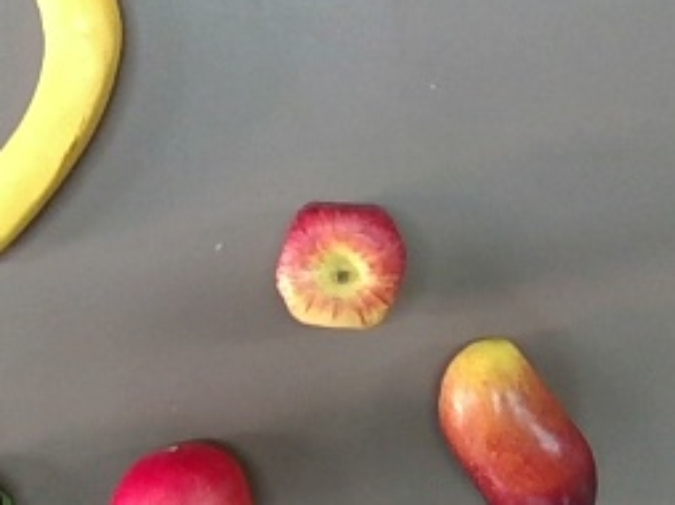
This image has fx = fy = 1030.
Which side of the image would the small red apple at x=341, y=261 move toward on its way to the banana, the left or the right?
left
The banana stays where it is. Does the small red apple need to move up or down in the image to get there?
up
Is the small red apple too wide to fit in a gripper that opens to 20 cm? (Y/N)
N.
